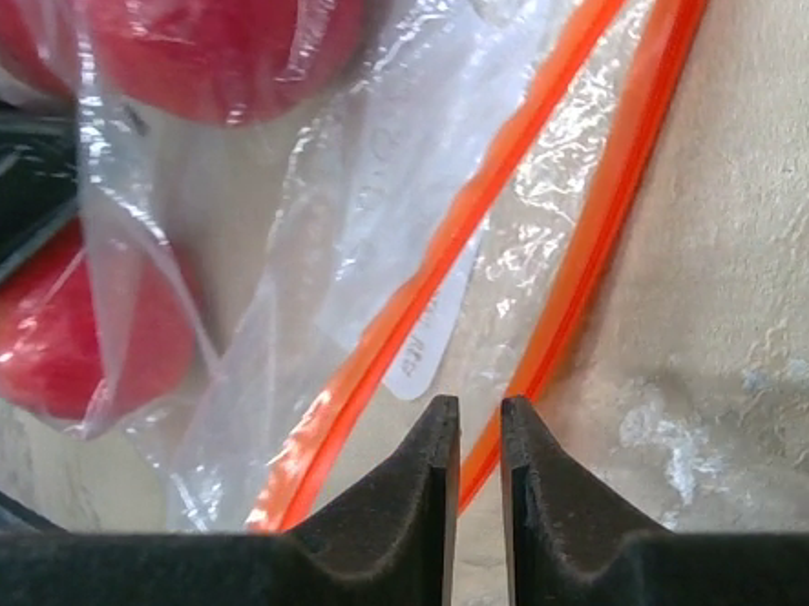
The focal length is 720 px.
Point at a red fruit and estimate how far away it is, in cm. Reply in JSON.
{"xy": [41, 360], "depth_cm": 24.5}
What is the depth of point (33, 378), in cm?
25.1
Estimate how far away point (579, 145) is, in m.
0.157
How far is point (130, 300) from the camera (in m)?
0.246
